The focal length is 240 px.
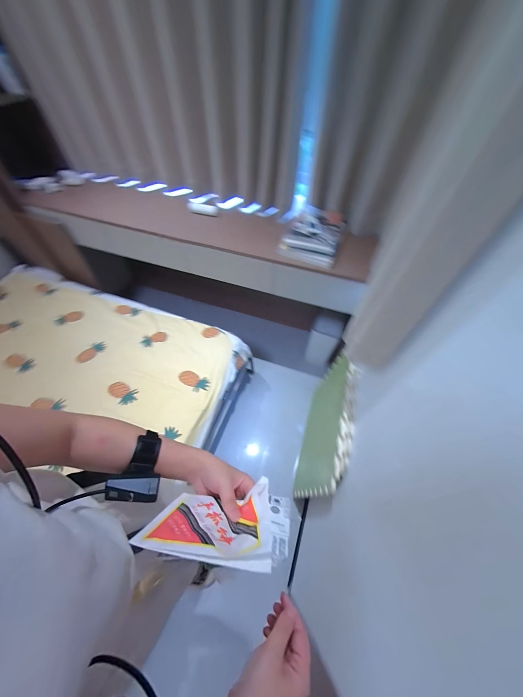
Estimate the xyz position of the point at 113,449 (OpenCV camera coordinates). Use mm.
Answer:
(-216, 148, 346)

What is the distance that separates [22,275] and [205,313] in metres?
1.07

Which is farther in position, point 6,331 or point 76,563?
point 6,331

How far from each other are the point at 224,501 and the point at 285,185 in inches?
53.25

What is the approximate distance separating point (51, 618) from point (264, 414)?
148.7 cm

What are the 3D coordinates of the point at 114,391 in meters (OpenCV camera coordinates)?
(-0.630, 0.185, 1.018)

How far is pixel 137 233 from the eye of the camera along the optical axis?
1059mm

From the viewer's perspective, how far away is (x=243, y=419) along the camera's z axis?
1.61 m

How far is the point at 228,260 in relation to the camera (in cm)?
101.9

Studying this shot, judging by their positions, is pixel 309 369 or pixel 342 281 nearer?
pixel 342 281

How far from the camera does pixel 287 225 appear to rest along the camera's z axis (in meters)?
1.10

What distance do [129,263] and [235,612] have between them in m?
1.62

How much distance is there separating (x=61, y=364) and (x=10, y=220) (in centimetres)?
79.1

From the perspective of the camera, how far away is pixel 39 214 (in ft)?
3.71

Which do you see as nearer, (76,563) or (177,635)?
(76,563)

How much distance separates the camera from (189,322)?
124.3 centimetres

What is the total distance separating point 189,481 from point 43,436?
0.21 meters

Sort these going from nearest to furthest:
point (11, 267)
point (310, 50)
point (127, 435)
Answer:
1. point (127, 435)
2. point (310, 50)
3. point (11, 267)

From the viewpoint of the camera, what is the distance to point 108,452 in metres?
0.34

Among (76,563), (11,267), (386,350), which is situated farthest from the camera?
(11,267)

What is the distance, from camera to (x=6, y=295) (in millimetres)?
1275

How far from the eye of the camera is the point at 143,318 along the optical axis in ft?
4.07

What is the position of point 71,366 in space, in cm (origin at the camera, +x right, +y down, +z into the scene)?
(-87.6, 8.3, 109.2)
